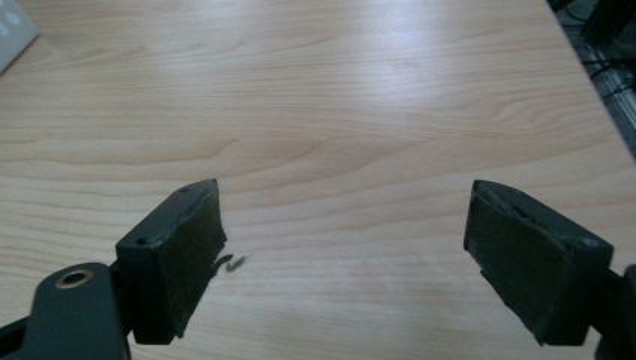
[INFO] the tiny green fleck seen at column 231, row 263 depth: 14.6 centimetres.
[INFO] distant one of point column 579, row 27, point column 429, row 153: Point column 579, row 27.
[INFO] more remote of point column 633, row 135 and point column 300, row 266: Point column 633, row 135.
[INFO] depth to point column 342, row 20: 24.3 centimetres.
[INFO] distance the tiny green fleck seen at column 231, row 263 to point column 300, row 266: 3.1 centimetres.
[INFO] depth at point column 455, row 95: 18.7 centimetres.
